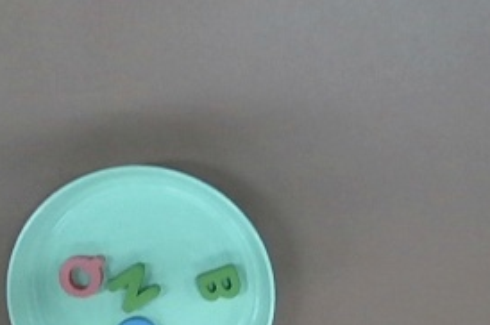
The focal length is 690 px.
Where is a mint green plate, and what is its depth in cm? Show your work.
Location: (152, 216)
Edge pixels: (8, 292), (274, 292)
Size in the image = 274 - 8 = 266 px
Physical size ≈ 19.6 cm
Depth = focal length × physical size / size in the image = 690 × 19.6 / 266 = 50.8 cm
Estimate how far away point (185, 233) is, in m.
0.524
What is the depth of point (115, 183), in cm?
50.8
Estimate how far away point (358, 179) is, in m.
0.522
